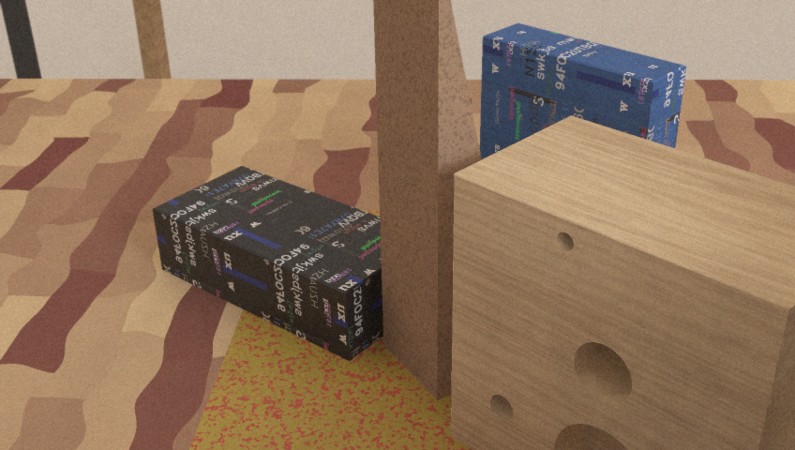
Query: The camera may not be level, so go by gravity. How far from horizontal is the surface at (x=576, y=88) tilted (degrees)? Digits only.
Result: 90
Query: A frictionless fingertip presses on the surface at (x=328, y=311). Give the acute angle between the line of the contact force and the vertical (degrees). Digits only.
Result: 90
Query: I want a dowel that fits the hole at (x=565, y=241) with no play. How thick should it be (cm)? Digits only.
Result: 0.7
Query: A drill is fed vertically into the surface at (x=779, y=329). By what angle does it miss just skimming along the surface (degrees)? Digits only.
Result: 0
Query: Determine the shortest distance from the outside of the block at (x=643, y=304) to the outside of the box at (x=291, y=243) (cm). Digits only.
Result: 7.0
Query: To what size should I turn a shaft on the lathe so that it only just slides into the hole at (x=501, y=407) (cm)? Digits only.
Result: 1.2
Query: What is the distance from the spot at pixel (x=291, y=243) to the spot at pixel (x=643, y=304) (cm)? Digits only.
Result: 21.8
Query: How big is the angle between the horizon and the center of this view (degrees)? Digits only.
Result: 29
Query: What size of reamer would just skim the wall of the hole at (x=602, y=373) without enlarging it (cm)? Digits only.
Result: 2.4
